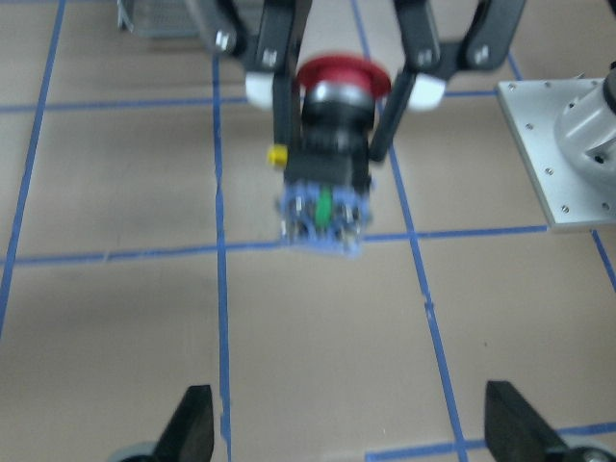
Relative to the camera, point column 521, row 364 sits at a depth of 0.50 meters.
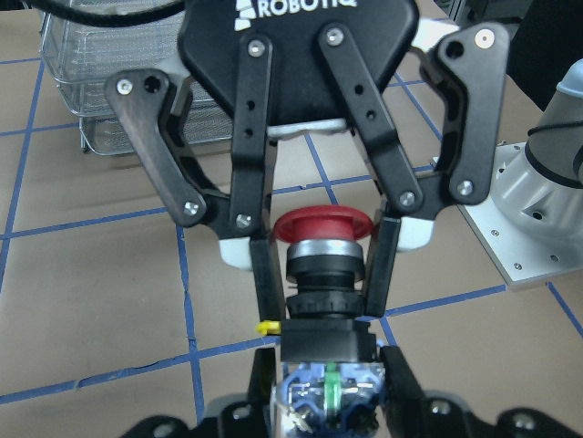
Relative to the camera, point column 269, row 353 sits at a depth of 0.15 meters.
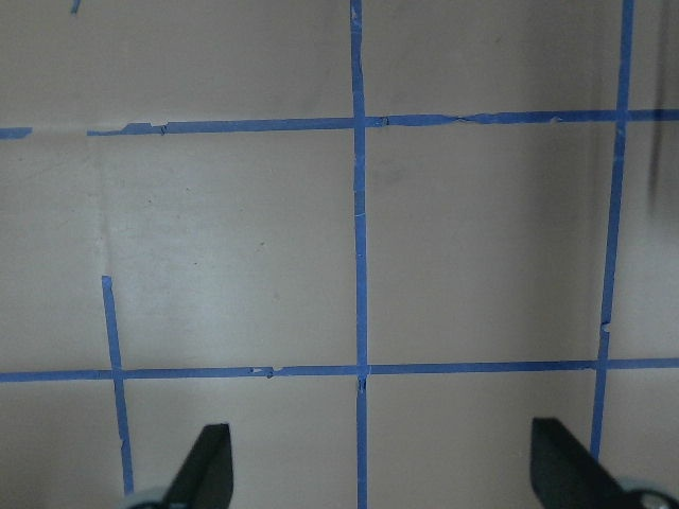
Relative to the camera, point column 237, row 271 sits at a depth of 0.47 meters.
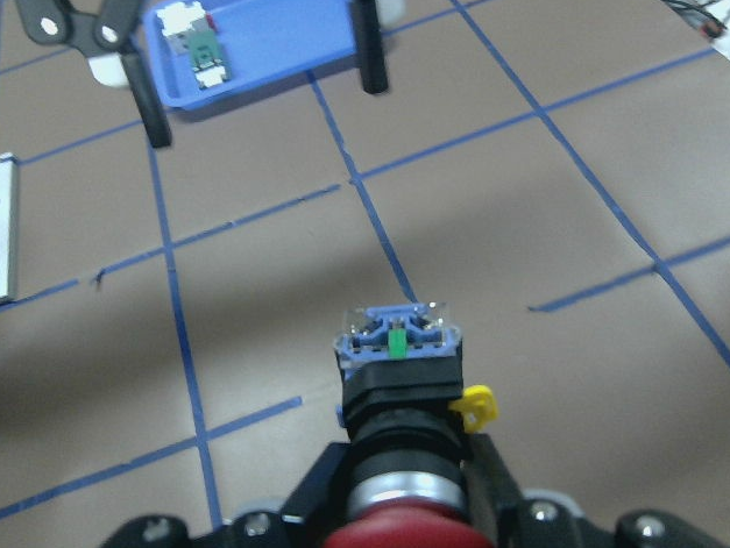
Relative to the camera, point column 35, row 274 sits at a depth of 0.65 meters.
